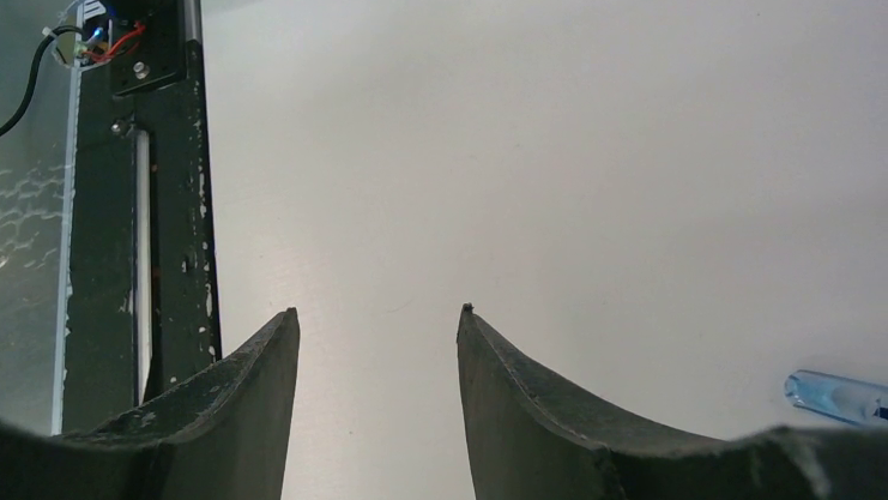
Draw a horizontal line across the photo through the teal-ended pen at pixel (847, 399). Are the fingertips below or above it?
Above
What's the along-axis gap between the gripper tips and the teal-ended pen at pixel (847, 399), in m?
0.027
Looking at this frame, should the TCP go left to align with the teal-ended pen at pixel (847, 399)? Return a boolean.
False
